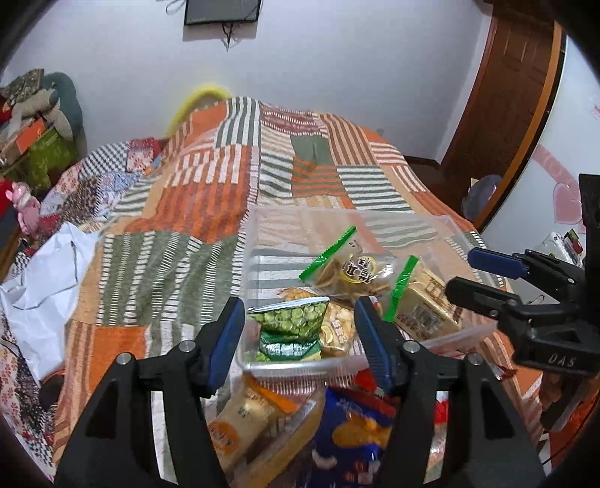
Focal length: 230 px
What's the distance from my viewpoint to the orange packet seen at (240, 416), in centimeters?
13.3 centimeters
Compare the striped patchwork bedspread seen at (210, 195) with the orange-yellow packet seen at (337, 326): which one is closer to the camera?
the orange-yellow packet
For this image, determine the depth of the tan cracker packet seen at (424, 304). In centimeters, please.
18.9 centimeters
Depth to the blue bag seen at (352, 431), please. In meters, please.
0.093 meters
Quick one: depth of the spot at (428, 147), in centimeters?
188.7 centimeters
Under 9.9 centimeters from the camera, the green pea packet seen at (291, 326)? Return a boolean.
false
